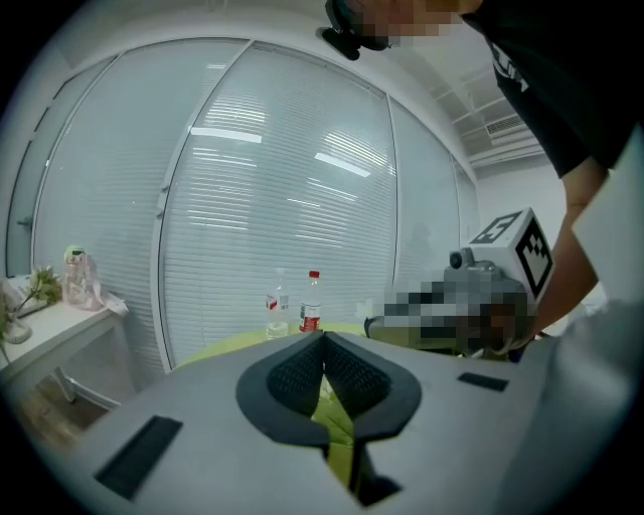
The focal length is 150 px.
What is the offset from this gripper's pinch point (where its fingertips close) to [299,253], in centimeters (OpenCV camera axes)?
(-10.6, -6.4, 51.6)

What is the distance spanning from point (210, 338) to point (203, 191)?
1.890 ft

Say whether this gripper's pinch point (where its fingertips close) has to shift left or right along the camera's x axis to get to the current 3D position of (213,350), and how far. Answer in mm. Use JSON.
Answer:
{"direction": "left", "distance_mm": 302}

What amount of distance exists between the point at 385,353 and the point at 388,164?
1.06 metres

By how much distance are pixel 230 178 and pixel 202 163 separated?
0.14 meters

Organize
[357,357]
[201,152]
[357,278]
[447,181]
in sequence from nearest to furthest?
1. [357,357]
2. [201,152]
3. [357,278]
4. [447,181]

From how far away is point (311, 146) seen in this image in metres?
0.63

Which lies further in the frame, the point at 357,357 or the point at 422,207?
the point at 422,207

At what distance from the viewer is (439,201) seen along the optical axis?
42.87 inches

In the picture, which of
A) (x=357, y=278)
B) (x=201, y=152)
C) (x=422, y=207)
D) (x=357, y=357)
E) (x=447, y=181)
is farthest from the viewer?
(x=447, y=181)

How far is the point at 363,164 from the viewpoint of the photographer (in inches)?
29.54

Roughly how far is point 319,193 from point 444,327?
0.66m

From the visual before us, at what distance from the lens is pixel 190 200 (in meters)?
0.44

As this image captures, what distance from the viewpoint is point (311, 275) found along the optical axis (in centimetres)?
47.2

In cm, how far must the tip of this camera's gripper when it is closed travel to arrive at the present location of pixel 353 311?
68.9

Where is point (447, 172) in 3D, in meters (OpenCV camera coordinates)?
(1.310, -0.887, 1.213)

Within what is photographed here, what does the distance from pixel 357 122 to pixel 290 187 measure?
651mm

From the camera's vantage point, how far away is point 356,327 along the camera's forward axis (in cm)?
65.3

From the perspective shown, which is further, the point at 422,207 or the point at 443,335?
the point at 422,207

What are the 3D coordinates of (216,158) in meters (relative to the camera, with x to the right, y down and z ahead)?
(-0.418, -0.388, 0.465)

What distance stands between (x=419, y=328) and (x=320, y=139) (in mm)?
845

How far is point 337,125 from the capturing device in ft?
2.24

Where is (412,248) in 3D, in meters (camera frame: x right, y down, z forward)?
(0.582, -0.049, 0.908)

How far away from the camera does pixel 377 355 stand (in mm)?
68

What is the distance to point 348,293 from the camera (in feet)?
2.38

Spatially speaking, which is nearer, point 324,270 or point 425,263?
point 324,270

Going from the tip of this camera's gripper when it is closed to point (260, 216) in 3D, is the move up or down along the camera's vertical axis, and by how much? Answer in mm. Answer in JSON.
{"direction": "up", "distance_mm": 208}
